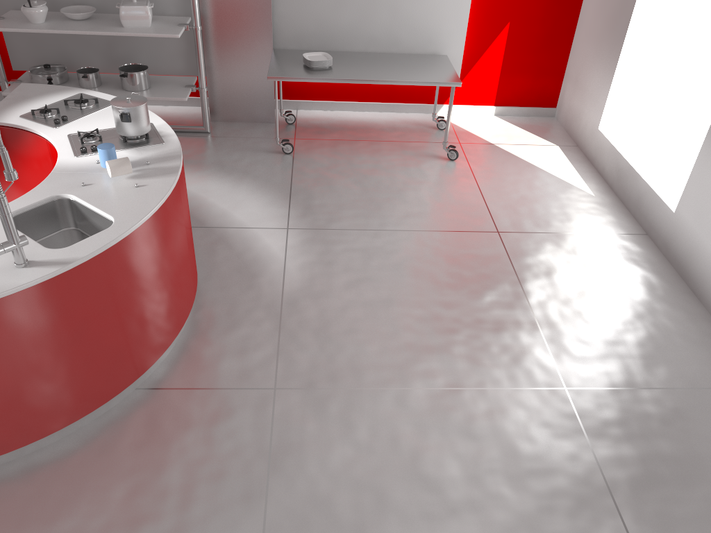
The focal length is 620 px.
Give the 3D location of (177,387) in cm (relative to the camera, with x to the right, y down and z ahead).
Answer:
(-89, 60, 307)

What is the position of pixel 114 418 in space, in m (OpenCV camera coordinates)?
(-1.14, 0.72, 2.90)

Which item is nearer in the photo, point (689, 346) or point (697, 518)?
point (697, 518)

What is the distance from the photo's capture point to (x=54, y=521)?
247 centimetres

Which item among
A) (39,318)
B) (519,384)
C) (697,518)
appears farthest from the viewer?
(519,384)

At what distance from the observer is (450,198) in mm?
4781

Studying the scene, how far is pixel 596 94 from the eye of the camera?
17.4 feet

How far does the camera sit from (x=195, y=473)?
8.79ft

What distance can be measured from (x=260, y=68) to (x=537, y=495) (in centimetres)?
425

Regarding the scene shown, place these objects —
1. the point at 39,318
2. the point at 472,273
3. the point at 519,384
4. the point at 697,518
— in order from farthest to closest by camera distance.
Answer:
the point at 472,273 > the point at 519,384 > the point at 697,518 > the point at 39,318

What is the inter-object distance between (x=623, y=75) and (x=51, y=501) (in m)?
4.93

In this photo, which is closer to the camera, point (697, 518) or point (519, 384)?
point (697, 518)

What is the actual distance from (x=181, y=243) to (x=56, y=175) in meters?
0.66

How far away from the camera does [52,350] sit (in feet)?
8.21

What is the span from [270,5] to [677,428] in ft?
14.2

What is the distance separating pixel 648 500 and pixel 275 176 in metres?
3.42

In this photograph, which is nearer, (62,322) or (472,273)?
(62,322)

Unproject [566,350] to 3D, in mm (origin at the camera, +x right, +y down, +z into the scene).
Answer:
(1180, 467, 3437)

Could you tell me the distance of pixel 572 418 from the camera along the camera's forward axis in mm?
3038

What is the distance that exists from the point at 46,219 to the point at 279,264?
1476mm

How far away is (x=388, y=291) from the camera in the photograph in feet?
12.4

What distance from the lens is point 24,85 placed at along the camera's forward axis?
3.88 meters

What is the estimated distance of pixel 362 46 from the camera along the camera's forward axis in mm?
5469
